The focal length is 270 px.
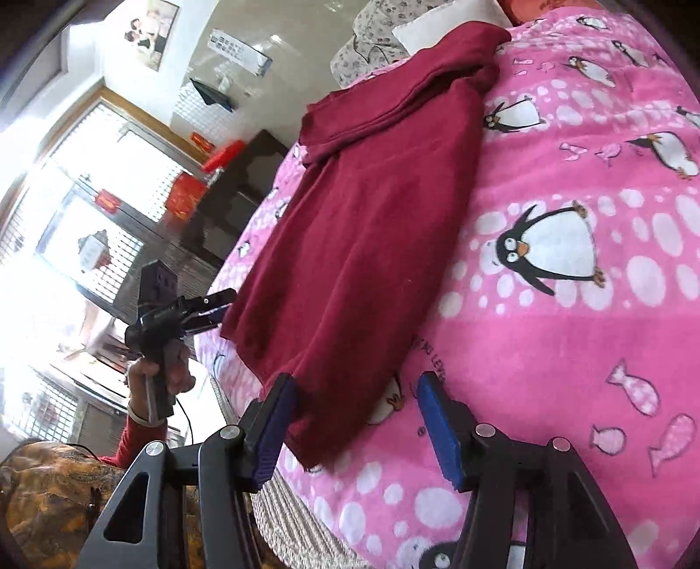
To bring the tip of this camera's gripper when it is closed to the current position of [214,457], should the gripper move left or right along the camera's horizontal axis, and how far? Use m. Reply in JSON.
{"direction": "left", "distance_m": 0.043}

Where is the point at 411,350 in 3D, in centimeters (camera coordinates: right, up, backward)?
(3.2, -2.1, -14.0)

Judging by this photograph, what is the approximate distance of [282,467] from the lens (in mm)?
167

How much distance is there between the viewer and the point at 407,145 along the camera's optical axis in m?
0.209

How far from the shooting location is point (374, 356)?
0.457 ft

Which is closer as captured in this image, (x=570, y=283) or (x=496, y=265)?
(x=570, y=283)

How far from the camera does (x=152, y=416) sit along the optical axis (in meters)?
0.264

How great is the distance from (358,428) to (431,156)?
193mm

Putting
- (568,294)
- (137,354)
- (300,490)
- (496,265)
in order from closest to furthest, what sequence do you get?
1. (568,294)
2. (496,265)
3. (300,490)
4. (137,354)

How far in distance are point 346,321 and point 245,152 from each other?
196.5 centimetres

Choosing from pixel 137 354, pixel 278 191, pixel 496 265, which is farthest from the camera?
pixel 278 191

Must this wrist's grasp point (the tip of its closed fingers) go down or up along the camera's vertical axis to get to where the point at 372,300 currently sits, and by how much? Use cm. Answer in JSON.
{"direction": "up", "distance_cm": 4.2}

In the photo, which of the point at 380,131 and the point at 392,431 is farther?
the point at 380,131

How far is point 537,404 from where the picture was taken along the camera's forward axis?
0.080 meters

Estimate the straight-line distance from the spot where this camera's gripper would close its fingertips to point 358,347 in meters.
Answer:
0.022

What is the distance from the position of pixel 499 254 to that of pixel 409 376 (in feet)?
0.257

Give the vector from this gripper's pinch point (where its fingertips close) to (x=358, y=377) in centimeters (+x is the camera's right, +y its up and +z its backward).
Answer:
(0.2, 0.2, -0.9)

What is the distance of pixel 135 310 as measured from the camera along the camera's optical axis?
5.531 ft

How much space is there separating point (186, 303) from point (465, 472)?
1.068 ft

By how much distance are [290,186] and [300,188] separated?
118 millimetres

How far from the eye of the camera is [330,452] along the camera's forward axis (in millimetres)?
140

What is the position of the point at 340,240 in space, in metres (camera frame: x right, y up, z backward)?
(-0.009, 0.059, -0.218)

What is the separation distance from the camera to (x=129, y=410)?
25.8 centimetres

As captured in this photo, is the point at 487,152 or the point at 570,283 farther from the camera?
the point at 487,152

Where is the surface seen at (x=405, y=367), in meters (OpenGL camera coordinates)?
(0.028, -0.030, -0.138)

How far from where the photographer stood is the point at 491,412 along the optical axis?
9.4 cm

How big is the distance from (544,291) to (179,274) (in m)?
2.607
